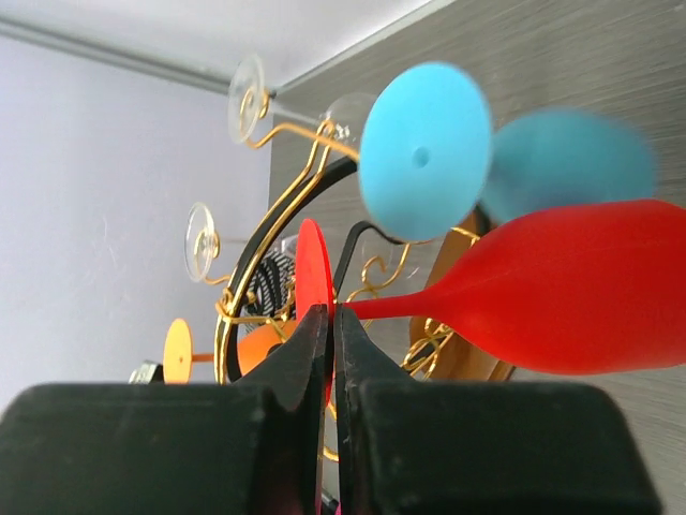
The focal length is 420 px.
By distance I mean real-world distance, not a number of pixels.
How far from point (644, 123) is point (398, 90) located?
0.862ft

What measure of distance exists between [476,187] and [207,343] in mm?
822

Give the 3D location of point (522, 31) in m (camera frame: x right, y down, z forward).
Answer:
(0.189, -0.235, 0.426)

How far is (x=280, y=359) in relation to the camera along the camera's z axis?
9.4 cm

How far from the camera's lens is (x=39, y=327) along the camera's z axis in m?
0.72

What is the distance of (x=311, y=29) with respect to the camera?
0.64m

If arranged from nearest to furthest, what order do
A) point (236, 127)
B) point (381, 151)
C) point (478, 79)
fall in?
point (381, 151), point (236, 127), point (478, 79)

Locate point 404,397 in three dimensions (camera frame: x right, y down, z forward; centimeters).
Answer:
(0.6, 1.1, 3.6)

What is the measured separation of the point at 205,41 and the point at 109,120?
0.751 feet

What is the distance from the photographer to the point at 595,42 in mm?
369

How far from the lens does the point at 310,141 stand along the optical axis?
753 mm

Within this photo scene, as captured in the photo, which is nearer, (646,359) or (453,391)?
(453,391)

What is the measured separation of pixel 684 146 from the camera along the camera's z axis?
316 mm

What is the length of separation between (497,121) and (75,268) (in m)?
0.72

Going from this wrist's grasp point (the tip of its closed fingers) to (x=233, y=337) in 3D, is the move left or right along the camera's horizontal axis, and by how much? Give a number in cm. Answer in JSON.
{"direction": "left", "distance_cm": 6.9}

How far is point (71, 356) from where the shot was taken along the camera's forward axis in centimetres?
74.9

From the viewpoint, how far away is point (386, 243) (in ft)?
1.92

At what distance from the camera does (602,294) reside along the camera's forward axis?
0.524ft

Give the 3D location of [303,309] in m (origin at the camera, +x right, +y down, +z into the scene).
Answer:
(-0.014, 0.020, 0.181)

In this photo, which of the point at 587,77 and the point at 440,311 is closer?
the point at 440,311

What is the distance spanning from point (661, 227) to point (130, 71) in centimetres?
85.5

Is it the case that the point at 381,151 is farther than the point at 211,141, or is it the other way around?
the point at 211,141

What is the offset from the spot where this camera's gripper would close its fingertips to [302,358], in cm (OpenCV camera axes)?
(-0.6, 0.4, -5.4)

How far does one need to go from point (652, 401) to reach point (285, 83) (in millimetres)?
781

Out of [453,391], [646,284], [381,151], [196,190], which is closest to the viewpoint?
[453,391]

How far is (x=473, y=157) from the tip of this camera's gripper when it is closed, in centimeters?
8.3

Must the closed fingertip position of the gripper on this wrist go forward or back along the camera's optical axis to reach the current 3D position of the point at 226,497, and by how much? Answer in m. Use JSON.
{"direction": "back", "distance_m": 0.114}
